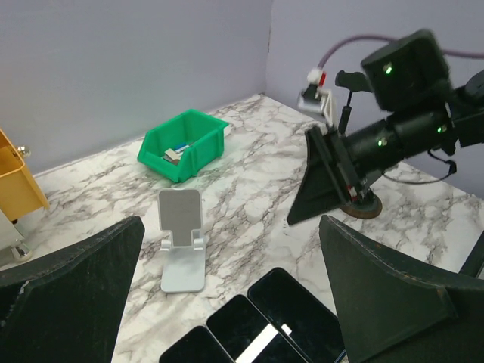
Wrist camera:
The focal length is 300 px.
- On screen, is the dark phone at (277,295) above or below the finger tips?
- In the picture, the dark phone at (277,295) is below the finger tips.
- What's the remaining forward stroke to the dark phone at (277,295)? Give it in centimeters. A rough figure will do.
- The approach-axis offset between the TCP and the dark phone at (277,295) is 8cm.
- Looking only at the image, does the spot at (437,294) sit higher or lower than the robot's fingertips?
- The spot at (437,294) is lower in the image.
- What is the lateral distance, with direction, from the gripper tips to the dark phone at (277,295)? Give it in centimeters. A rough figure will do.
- Measured sideways from the fingers, the position of the dark phone at (277,295) is 6cm right.
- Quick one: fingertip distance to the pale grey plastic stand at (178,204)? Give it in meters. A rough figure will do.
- The distance separating the pale grey plastic stand at (178,204) from the fingertips is 0.31m.
